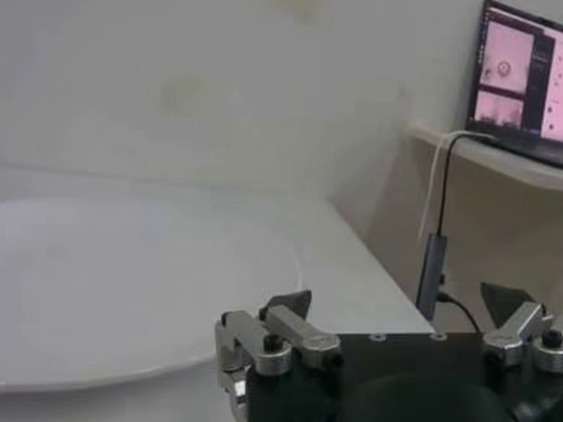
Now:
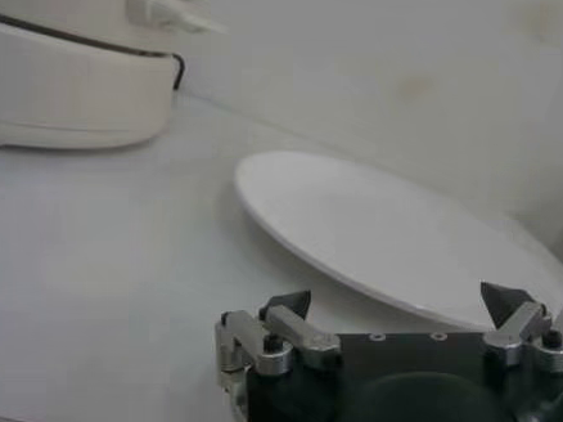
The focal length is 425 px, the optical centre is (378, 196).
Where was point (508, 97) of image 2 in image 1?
[287, 81]
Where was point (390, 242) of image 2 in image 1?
[116, 280]
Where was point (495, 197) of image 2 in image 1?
[303, 184]
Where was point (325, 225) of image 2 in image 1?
[15, 286]
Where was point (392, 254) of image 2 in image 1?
[110, 295]
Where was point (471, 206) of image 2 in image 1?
[275, 200]
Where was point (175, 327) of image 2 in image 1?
out of view
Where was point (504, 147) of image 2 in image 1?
[297, 133]
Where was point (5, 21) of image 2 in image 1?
out of view
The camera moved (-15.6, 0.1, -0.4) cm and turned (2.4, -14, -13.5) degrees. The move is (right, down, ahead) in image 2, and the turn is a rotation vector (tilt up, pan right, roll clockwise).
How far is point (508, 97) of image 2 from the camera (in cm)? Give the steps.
Match in image 1: (287, 81)
Lens distortion: small
Corrected for the turn = (287, 81) rotated by (-2.4, 14, 13.5) degrees = (418, 96)
Disparity in x = 418 − 508 = -90 px
Pixels from centre = 418 − 378 = 40 px
Depth = (focal length × move right − pixels from centre × move ahead) / disparity = (425 × (-15.6) − 40 × (-0.4)) / (-90) = (-6630 − (-16)) / (-90) = -6614 / (-90) = 73.5 cm
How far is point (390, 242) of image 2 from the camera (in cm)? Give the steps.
Match in image 1: (116, 280)
Lens distortion: small
Corrected for the turn = (116, 280) rotated by (-2.4, 14, 13.5) degrees = (228, 243)
Disparity in x = 228 − 390 = -162 px
Pixels from centre = 228 − 378 = -150 px
Depth = (focal length × move right − pixels from centre × move ahead) / disparity = (425 × (-15.6) − (-150) × (-0.4)) / (-162) = (-6630 − 60) / (-162) = -6690 / (-162) = 41.3 cm
